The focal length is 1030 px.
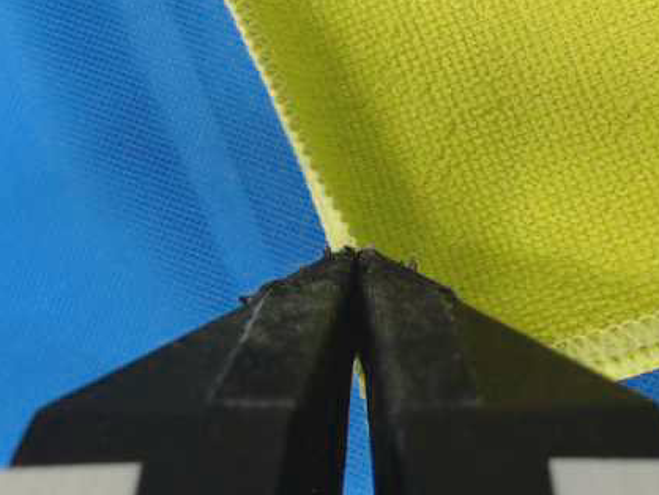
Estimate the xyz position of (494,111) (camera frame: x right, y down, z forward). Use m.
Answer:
(0.030, -0.025, 0.183)

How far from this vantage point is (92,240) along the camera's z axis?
0.21m

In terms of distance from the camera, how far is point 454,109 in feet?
0.60

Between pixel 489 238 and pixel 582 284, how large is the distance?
0.72 inches

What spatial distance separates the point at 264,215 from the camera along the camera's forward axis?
0.20 metres

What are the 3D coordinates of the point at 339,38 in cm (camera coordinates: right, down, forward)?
(0.2, -3.8, 18.6)

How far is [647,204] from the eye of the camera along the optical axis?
18.1 centimetres

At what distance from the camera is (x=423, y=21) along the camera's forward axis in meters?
0.18

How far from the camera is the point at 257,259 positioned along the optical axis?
0.20 m

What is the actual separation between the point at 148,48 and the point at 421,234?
69 mm

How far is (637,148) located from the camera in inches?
7.14

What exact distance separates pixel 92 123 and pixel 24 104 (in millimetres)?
16

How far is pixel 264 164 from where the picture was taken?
20.1cm

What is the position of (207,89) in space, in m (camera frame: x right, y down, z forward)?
(-0.024, -0.031, 0.203)

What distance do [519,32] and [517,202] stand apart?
3.1cm

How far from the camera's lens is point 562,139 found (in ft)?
0.60

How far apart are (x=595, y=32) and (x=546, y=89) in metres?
0.01
